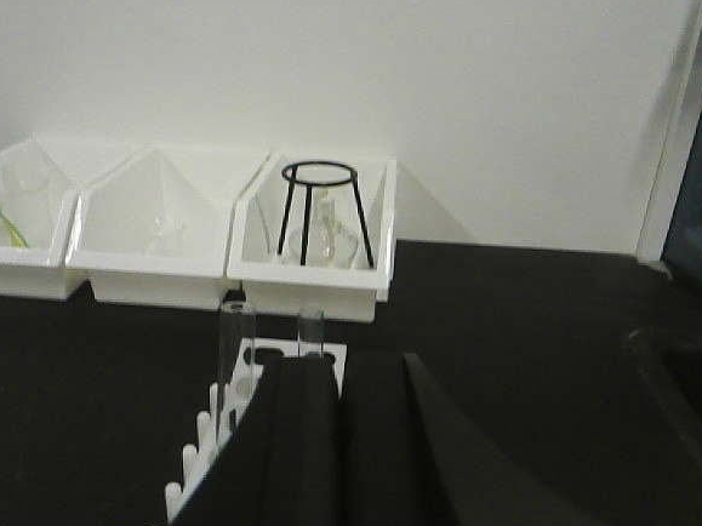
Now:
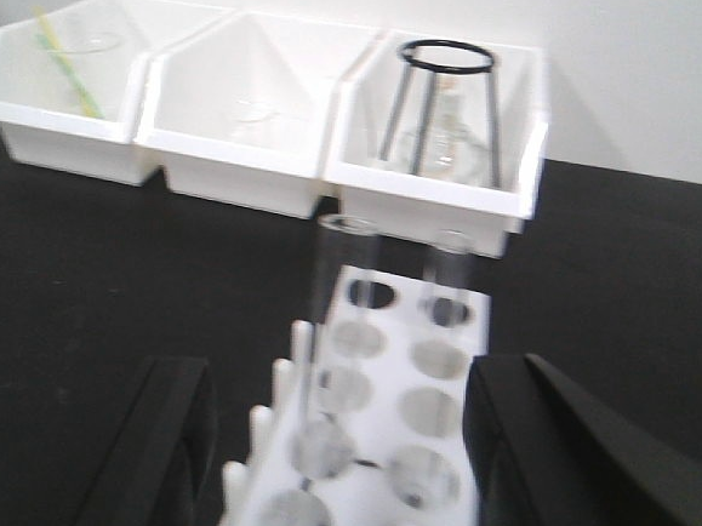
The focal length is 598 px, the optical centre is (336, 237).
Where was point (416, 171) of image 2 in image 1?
[303, 262]
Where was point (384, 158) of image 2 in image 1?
[280, 253]
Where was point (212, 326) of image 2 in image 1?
[144, 407]
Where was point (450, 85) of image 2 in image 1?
[323, 195]
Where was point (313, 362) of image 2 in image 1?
[222, 408]
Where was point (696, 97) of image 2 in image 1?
[513, 184]
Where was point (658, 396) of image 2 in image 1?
[494, 412]
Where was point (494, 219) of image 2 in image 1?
[365, 293]
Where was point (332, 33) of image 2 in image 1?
[227, 158]
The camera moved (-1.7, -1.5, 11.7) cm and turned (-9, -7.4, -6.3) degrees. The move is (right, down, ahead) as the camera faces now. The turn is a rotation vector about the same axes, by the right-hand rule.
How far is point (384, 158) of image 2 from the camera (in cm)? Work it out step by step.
Match in image 1: (280, 253)
Lens distortion: small
Without the rotation = (280, 253) rotated by (9, 7.4, 6.3) degrees = (361, 157)
Shift in x = 361 - 384 = -23 px
Pixels from centre = 361 - 336 = 25 px
Depth = (focal length · move right - pixels from centre · move ahead) / shift = (598 · (-1.7) - 25 · 11.7) / (-23) = (-1016.6 - 292.5) / (-23) = -1309.1 / (-23) = 56.9 cm
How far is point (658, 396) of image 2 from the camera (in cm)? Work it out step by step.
Match in image 1: (494, 412)
Lens distortion: small
Without the rotation = (494, 412) rotated by (9, 7.4, 6.3) degrees = (557, 339)
Shift in x = 557 - 658 = -101 px
Pixels from centre = 557 - 336 = 221 px
Depth = (focal length · move right - pixels from centre · move ahead) / shift = (598 · (-1.7) - 221 · 11.7) / (-101) = (-1016.6 - 2585.7) / (-101) = -3602.3 / (-101) = 35.7 cm
